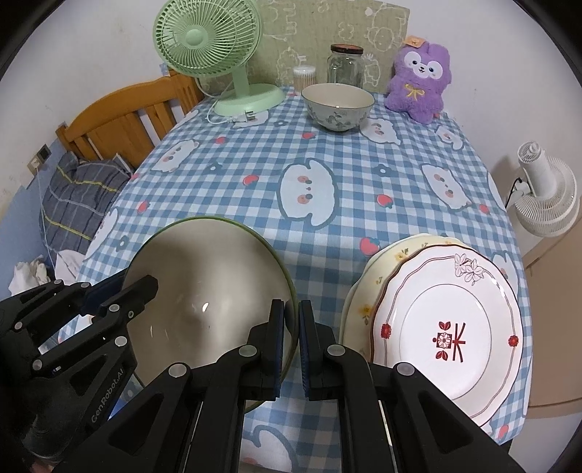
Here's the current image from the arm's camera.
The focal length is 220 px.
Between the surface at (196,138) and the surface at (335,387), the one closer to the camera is the surface at (335,387).
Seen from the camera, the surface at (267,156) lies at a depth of 0.330 meters.
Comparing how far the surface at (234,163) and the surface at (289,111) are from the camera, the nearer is the surface at (234,163).
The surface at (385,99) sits 0.405 meters from the camera.
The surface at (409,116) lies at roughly 0.392 meters from the camera.
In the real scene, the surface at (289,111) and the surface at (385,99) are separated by 0.236 meters, point to point.
